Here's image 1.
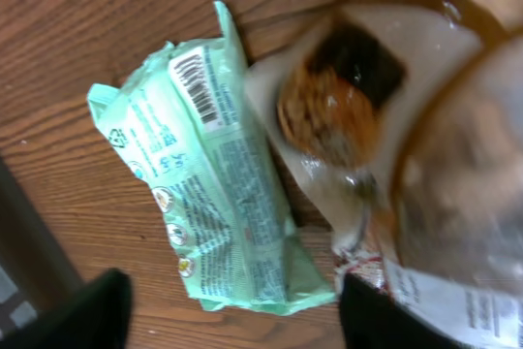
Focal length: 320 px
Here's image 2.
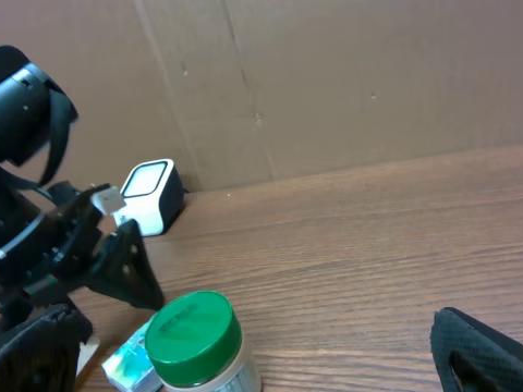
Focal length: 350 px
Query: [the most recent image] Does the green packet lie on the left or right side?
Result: Left
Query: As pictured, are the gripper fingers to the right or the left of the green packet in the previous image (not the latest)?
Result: Right
